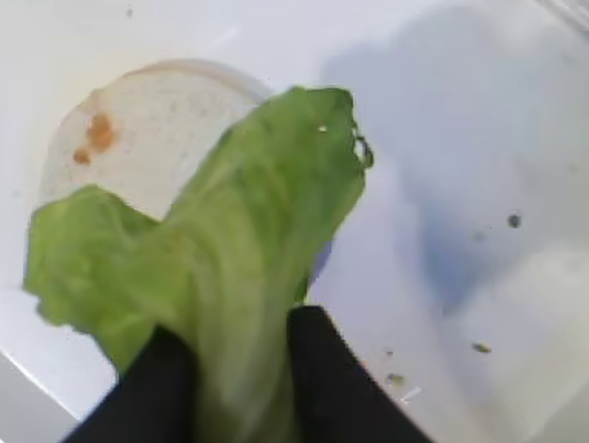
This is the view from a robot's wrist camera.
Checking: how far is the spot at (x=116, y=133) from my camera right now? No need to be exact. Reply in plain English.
The z-distance from the camera to the spot at (x=116, y=133) is 23 cm.
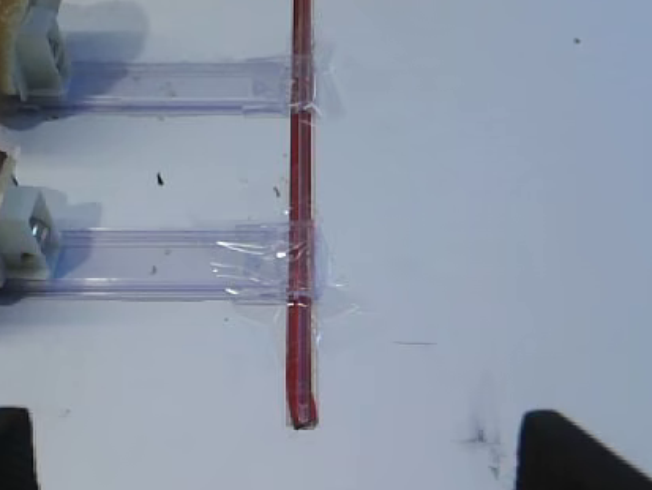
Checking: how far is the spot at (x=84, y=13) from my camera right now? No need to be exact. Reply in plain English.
The z-distance from the camera to the spot at (x=84, y=13) is 45 cm.
